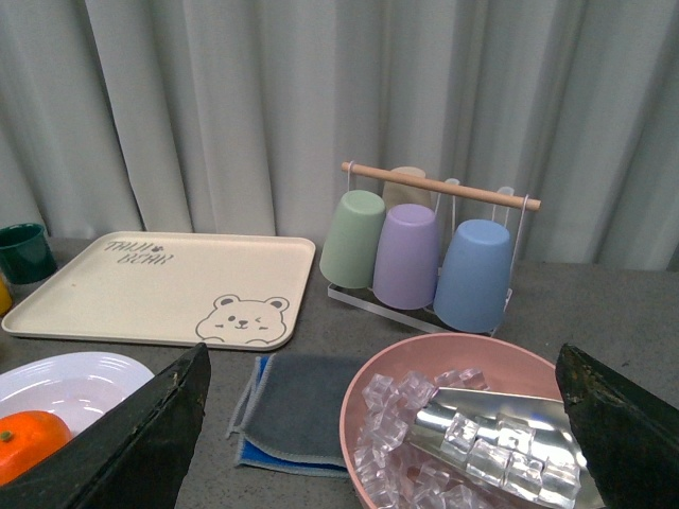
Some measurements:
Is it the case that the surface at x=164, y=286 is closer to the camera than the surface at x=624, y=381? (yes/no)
No.
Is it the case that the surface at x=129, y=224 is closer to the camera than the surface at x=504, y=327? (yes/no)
No.
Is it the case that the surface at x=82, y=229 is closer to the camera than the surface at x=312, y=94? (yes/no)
No.
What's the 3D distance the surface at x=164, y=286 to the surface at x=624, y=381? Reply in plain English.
About 62.4 centimetres, straight-line.
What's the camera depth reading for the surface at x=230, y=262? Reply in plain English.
It's roughly 67.9 centimetres from the lens.
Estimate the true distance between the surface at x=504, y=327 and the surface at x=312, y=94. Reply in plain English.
Roughly 41.0 centimetres.
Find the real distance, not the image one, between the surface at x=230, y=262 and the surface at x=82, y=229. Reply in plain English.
31.2 centimetres or so.
